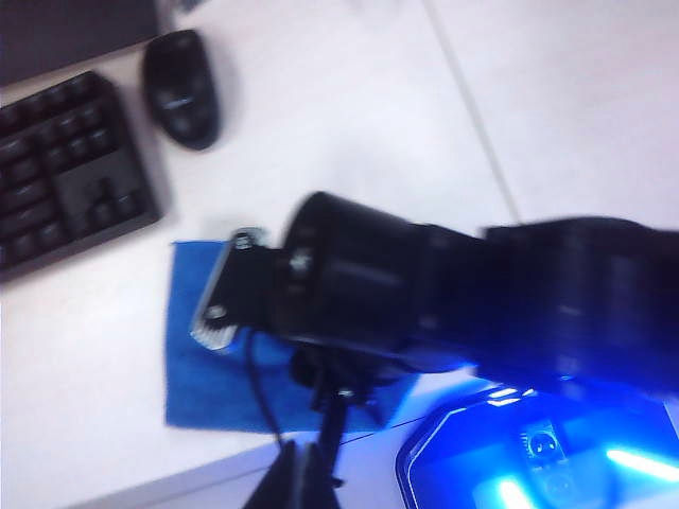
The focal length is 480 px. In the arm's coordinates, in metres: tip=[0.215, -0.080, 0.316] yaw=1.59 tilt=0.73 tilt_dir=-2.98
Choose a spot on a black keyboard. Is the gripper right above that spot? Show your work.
Black keyboard: at (74, 185)
Where the gripper would land: (380, 385)
Gap right in the picture ≈ -0.249 m
Gap up in the picture ≈ 0.153 m
Picture right, in the arm's axes = (cos(yaw), sin(yaw)) = (cos(1.59), sin(1.59)) = (-0.019, 1.000)
Picture up, in the arm's axes = (-sin(yaw), cos(yaw)) = (-1.000, -0.019)
Move = gap right · picture right + gap up · picture up = -0.249 · (-0.019, 1.000) + 0.153 · (-1.000, -0.019) = (-0.148, -0.252) m
Target = tip + move = (0.215, -0.080) + (-0.148, -0.252) = (0.067, -0.332) m
Length of the move = √((-0.148)² + (-0.252)²) = 0.292 m
Lined up (within 0.02 m)? 0.292 ≥ 0.02, so no
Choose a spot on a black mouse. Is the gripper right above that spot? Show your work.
Black mouse: at (180, 92)
Where the gripper would land: (380, 385)
Gap right in the picture ≈ -0.163 m
Gap up in the picture ≈ 0.228 m
Picture right, in the arm's axes = (cos(yaw), sin(yaw)) = (cos(1.59), sin(1.59)) = (-0.019, 1.000)
Picture up, in the arm's axes = (-sin(yaw), cos(yaw)) = (-1.000, -0.019)
Move = gap right · picture right + gap up · picture up = -0.163 · (-0.019, 1.000) + 0.228 · (-1.000, -0.019) = (-0.225, -0.167) m
Target = tip + move = (0.215, -0.080) + (-0.225, -0.167) = (-0.010, -0.247) m
Length of the move = √((-0.225)² + (-0.167)²) = 0.280 m
Lined up (within 0.02 m)? 0.280 ≥ 0.02, so no
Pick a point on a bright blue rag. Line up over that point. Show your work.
Bright blue rag: at (210, 397)
Where the gripper would land: (380, 385)
Gap right in the picture ≈ -0.134 m
Gap up in the picture ≈ -0.013 m
Picture right, in the arm's axes = (cos(yaw), sin(yaw)) = (cos(1.59), sin(1.59)) = (-0.019, 1.000)
Picture up, in the arm's axes = (-sin(yaw), cos(yaw)) = (-1.000, -0.019)
Move = gap right · picture right + gap up · picture up = -0.134 · (-0.019, 1.000) + (-0.013) · (-1.000, -0.019) = (0.016, -0.134) m
Target = tip + move = (0.215, -0.080) + (0.016, -0.134) = (0.231, -0.214) m
Length of the move = √(0.016² + (-0.134)²) = 0.135 m
Lined up before moving (within 0.02 m)? 0.135 ≥ 0.02, so no
